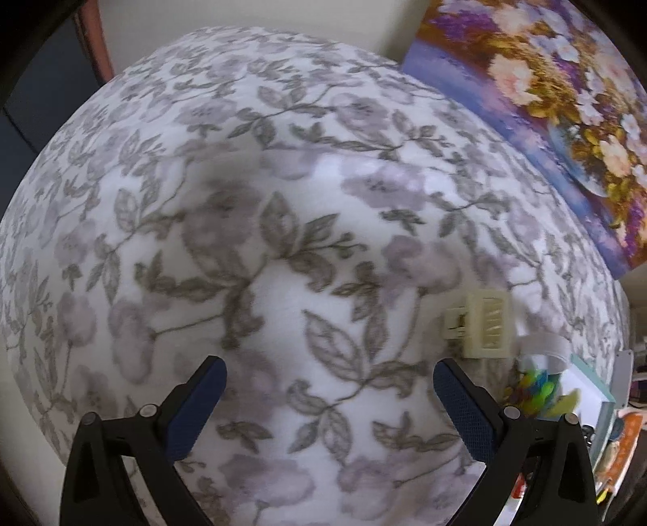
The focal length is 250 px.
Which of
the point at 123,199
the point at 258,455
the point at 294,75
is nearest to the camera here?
the point at 258,455

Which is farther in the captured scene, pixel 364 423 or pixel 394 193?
pixel 394 193

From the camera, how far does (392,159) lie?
0.202 meters

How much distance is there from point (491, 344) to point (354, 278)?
0.109 m

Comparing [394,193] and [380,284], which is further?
[394,193]

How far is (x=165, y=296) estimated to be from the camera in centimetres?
14.7

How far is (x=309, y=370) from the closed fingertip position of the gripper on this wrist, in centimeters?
3.0

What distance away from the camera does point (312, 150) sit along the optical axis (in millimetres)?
176

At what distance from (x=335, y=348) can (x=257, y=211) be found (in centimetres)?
11.1

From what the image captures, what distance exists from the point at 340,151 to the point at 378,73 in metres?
0.191

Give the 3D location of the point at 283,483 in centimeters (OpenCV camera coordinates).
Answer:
(-3.0, 13.5, 12.8)

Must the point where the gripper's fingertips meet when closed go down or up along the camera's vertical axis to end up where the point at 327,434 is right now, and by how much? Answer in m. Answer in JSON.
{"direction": "down", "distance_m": 0.063}

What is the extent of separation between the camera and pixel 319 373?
15.1cm

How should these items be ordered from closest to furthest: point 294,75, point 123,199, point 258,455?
point 258,455 < point 123,199 < point 294,75

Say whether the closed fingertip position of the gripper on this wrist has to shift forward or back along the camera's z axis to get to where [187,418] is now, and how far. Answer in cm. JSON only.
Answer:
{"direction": "back", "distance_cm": 6.4}

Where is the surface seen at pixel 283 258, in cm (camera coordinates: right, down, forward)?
(-3.0, -1.8, 16.6)

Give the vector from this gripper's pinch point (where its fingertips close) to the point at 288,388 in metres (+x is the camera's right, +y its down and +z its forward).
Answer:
(-0.024, 0.031, 0.015)

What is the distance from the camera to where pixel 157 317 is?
0.143 metres

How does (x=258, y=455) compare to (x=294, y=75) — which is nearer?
(x=258, y=455)

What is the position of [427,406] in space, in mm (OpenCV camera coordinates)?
(72, 88, 154)

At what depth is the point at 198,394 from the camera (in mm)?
78

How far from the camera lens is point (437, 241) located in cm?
18.7

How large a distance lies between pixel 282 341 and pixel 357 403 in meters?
0.064

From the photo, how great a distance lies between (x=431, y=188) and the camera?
196 mm

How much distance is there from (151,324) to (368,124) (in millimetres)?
261

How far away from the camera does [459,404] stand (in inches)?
3.13

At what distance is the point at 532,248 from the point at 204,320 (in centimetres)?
31.9
